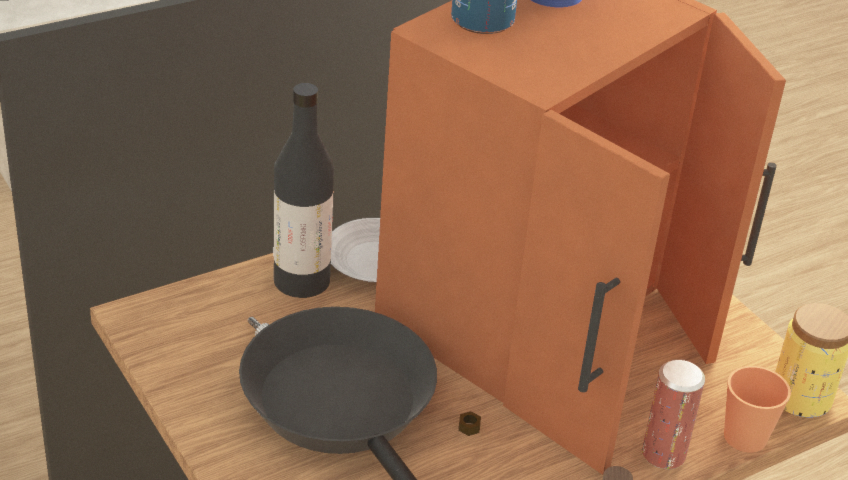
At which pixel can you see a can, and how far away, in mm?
[673, 414], 1689 mm

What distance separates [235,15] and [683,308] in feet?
2.468

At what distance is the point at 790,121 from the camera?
3870 millimetres

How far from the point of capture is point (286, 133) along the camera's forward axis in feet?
7.442

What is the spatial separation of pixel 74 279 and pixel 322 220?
51.6cm

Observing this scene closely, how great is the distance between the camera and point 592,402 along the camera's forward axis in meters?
1.689

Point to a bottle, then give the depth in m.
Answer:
(303, 203), 1.861 m

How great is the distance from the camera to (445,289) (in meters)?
1.802

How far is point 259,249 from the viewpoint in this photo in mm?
2375

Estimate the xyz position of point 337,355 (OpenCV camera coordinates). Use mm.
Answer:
(-110, 146, 1863)

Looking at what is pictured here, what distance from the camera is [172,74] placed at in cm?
209.6

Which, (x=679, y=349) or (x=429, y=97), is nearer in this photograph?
(x=429, y=97)

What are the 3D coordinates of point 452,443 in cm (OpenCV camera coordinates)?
(3.4, 24.3, 175.9)

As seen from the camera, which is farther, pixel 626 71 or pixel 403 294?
pixel 403 294

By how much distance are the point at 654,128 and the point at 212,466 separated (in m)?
0.701

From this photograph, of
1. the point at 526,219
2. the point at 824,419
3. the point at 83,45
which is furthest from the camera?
the point at 83,45

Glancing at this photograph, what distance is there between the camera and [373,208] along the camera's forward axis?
8.070 feet

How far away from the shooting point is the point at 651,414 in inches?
67.67

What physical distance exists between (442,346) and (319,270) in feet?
0.670
